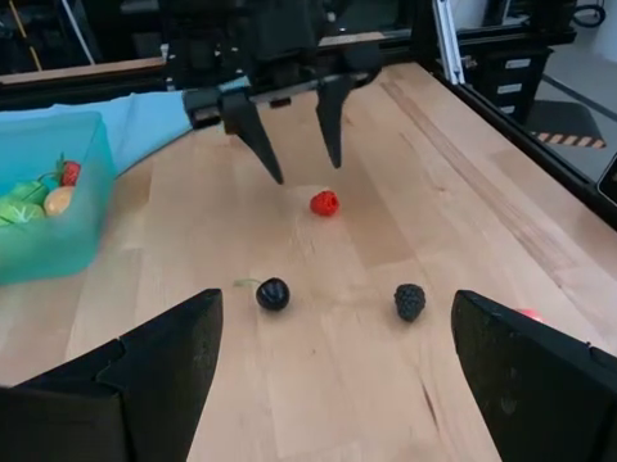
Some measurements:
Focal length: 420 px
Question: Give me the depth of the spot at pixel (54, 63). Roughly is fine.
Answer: Around 203cm.

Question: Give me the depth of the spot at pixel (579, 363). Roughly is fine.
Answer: Around 7cm.

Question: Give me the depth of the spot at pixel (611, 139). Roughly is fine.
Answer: Around 200cm.

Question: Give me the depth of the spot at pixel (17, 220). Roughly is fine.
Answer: Around 34cm.

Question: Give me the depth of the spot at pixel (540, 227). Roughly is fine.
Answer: Around 38cm.

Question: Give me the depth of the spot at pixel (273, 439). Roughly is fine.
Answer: Around 24cm.

